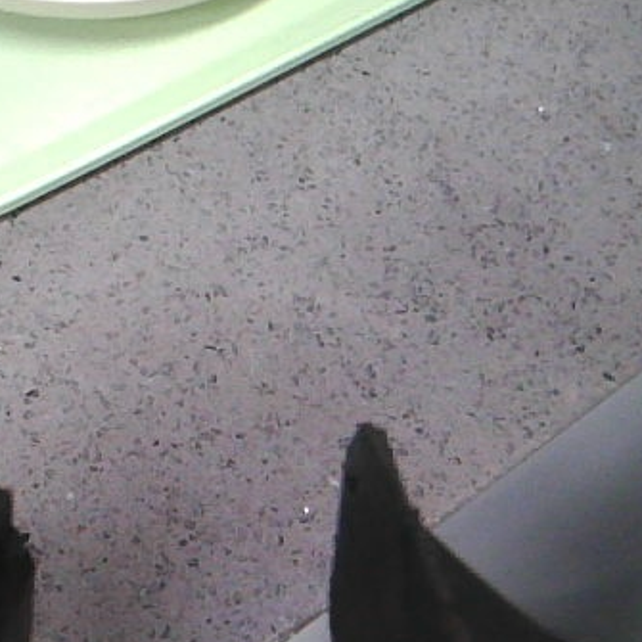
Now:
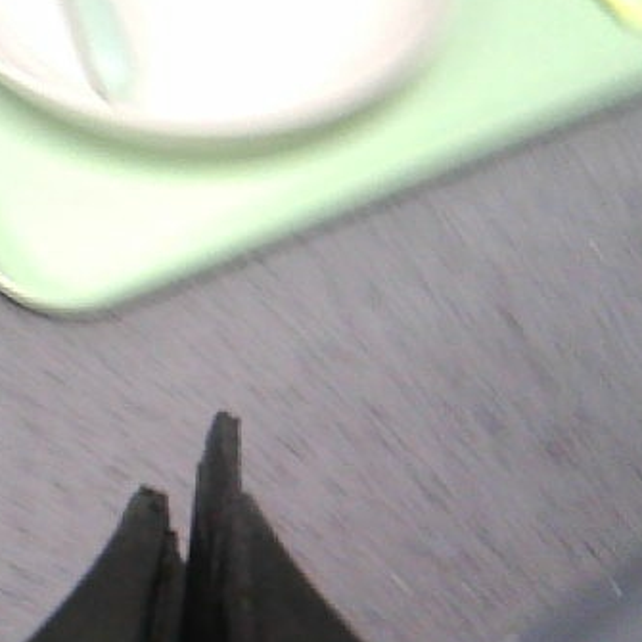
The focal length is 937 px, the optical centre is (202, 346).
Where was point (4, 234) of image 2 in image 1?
out of view
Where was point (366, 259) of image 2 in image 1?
[290, 134]
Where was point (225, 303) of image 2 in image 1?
[137, 196]
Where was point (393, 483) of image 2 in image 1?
[327, 382]
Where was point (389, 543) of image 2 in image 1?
[324, 446]
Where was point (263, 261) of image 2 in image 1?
[177, 144]
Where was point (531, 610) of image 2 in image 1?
[472, 503]
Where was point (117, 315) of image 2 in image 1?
[19, 218]
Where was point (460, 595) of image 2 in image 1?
hidden
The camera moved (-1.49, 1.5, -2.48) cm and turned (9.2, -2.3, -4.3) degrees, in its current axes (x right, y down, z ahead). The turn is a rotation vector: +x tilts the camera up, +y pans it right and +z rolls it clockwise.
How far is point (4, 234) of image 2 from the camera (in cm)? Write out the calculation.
Match in image 1: out of view, so can't triangulate
Depth: about 34.2 cm
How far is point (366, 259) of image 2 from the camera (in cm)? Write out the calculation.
Match in image 1: (290, 134)
Lens distortion: small
Without the rotation = (290, 134) rotated by (-9.2, 2.3, 4.3) degrees = (336, 296)
Parallax in y = 296 - 259 = 37 px
Pixels from centre = 296 - 346 = -50 px
Depth = (focal length * move down - pixels from centre * move ahead) / parallax = (937 * 1.5 - (-50) * (-2.48)) / 37 = (1405.5 - 124) / 37 = 1281.5 / 37 = 34.6 cm
